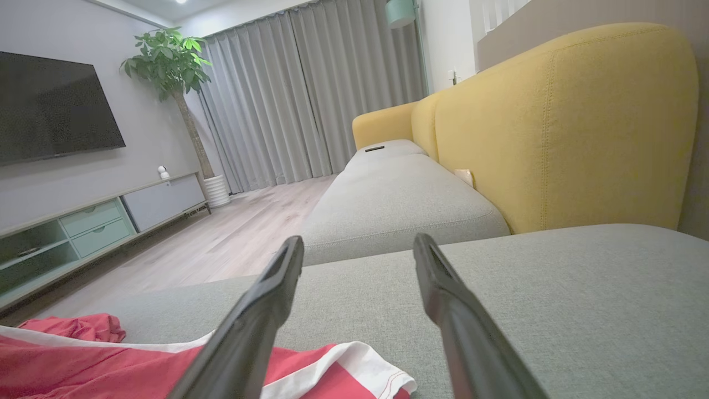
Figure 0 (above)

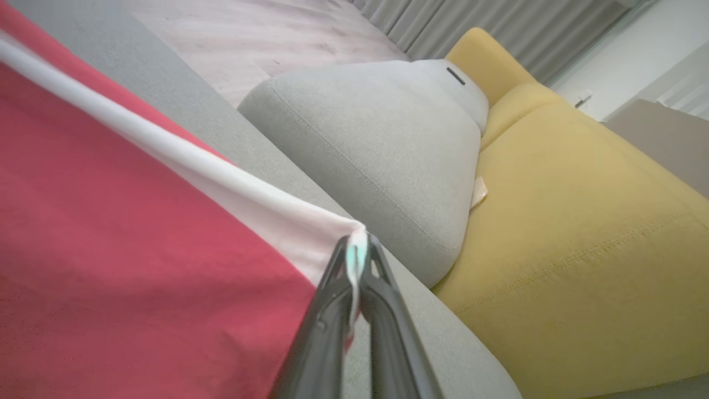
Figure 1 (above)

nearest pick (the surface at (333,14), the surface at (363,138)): surface at (363,138)
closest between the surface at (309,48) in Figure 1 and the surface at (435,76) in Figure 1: surface at (435,76) in Figure 1
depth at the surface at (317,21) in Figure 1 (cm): 201.7
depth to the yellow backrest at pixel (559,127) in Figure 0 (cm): 49.4
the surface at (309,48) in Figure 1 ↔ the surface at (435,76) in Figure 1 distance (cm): 79.2
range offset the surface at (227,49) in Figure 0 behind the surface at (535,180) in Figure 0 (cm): 294.2
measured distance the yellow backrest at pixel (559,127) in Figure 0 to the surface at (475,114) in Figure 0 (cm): 36.8
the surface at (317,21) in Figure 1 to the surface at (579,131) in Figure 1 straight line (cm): 201.9
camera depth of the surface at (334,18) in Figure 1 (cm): 238.7
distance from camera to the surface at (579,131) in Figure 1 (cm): 70.9
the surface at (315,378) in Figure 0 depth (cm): 22.8
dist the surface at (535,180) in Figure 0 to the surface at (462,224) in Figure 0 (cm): 17.4
